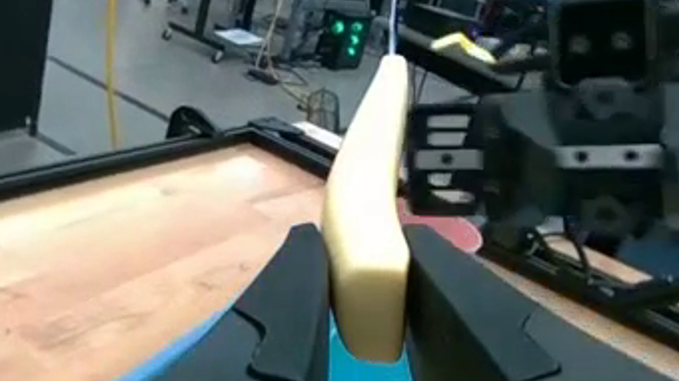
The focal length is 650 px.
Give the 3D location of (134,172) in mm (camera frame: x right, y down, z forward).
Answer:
(-235, -21, 728)

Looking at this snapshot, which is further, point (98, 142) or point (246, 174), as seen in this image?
point (98, 142)

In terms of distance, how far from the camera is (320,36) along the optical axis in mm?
5732

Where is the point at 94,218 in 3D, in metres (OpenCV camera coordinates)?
(-0.237, 0.027, 0.615)

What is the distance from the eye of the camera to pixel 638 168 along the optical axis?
12.09 inches

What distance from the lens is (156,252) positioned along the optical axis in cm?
59.3

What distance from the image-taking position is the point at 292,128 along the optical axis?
38.37 inches

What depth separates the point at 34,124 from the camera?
9.677ft

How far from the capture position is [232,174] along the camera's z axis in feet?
2.66

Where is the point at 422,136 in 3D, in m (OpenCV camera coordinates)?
(0.040, -0.027, 0.324)

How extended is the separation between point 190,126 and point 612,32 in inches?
25.57

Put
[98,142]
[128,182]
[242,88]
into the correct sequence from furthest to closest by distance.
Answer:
[242,88] → [98,142] → [128,182]

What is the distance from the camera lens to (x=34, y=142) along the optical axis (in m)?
2.86

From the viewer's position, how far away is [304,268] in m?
0.09

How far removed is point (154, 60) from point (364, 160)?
4.76 metres

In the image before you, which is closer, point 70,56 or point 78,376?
point 78,376

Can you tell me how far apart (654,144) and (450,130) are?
0.09 meters

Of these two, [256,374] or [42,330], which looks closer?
[256,374]

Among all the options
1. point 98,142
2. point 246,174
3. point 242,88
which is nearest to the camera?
point 246,174

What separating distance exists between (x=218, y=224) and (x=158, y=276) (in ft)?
0.41

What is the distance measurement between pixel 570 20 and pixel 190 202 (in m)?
0.49

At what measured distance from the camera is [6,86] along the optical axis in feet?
8.87
